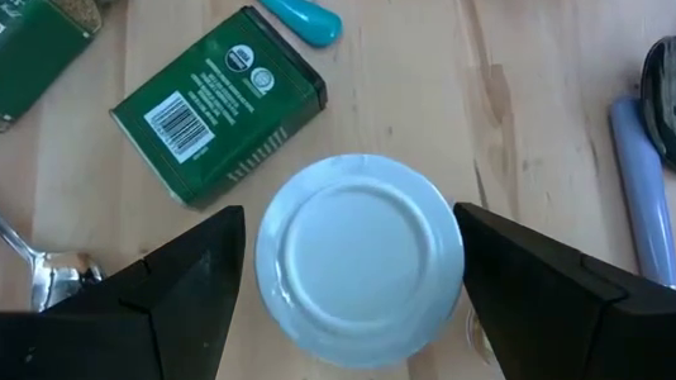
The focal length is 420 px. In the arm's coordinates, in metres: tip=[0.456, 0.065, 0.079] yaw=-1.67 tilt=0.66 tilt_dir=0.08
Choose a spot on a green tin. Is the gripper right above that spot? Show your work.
Green tin: pixel (219, 103)
Going straight down, the gripper lands at: (358, 227)
Error right in the picture ≈ -0.062 m
Error up in the picture ≈ 0.060 m
Picture right, in the arm's axes = (cos(yaw), sin(yaw)) = (cos(-1.67), sin(-1.67)) = (-0.099, -0.995)
Picture up, in the arm's axes = (-sin(yaw), cos(yaw)) = (0.995, -0.099)
Move = error right · picture right + error up · picture up = -0.062 · (-0.099, -0.995) + 0.060 · (0.995, -0.099) = (0.066, 0.056) m
Target = tip + move = (0.456, 0.065) + (0.066, 0.056) = (0.522, 0.121) m
Distance to move = √(0.066² + 0.056²) = 0.087 m
Lined up (within 0.02 m)? 0.087 ≥ 0.02, so no
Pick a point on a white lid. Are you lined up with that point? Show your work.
White lid: pixel (357, 257)
Going straight down, the gripper lands at: (358, 227)
Error right in the picture ≈ 0.000 m
Error up in the picture ≈ -0.009 m
Picture right, in the arm's axes = (cos(yaw), sin(yaw)) = (cos(-1.67), sin(-1.67)) = (-0.099, -0.995)
Picture up, in the arm's axes = (-sin(yaw), cos(yaw)) = (0.995, -0.099)
Move = error right · picture right + error up · picture up = 0.000 · (-0.099, -0.995) + (-0.009) · (0.995, -0.099) = (-0.009, 0.001) m
Target = tip + move = (0.456, 0.065) + (-0.009, 0.001) = (0.447, 0.066) m
Distance to move = √((-0.009)² + 0.001²) = 0.009 m
Lined up (within 0.02 m)? 0.009 < 0.02, so yes
